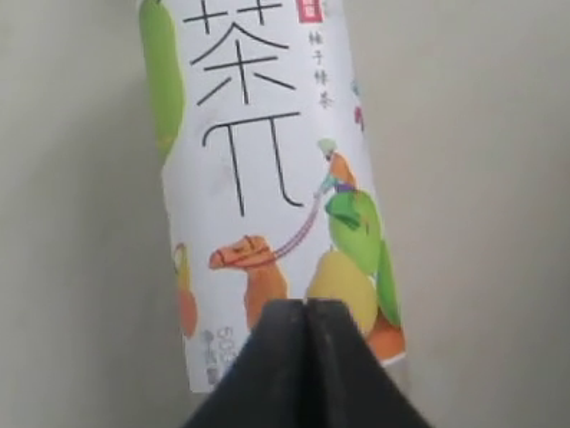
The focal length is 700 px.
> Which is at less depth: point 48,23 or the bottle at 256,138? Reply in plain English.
The bottle at 256,138 is the nearer one.
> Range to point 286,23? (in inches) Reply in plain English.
Close to 7.5 in.
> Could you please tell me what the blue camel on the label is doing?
The camel on the label is actually orange, not blue, and it is being held by a rope or rein.
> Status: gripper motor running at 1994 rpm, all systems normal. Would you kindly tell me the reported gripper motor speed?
The gripper motor is reported to be running at 1994 rpm.
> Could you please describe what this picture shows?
A mostly white drink package with Chinese characters, a π symbol and colourful drawings of a camel, a rider and fruit lies on a plain greyish surface, with dark gripper fingers at the bottom edge.
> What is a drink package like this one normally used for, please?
Holding a beverage for drinking
